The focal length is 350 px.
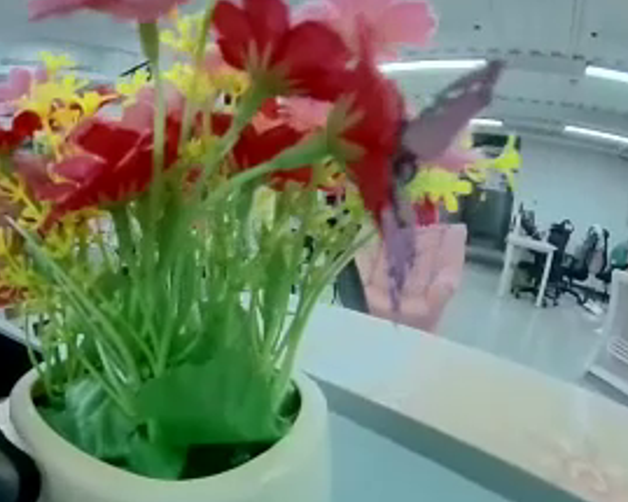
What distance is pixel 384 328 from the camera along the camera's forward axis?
1.427 ft

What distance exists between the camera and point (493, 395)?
30.0cm

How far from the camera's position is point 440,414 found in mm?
253

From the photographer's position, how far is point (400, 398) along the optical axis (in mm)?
271

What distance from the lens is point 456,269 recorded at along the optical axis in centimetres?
200.7

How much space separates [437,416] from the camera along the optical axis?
0.817ft

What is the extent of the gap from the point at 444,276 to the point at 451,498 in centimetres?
192.4

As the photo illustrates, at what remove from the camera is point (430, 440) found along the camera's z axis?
198mm

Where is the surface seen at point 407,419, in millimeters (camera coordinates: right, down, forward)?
(63, 98, 210)

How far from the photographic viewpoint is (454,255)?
2.095 metres

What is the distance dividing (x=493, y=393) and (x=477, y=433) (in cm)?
8.2

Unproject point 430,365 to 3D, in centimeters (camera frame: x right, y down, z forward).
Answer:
(11.7, 10.3, 34.4)

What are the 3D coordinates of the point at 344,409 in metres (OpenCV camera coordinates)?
(0.025, 0.102, 0.225)

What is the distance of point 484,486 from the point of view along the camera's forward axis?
176mm
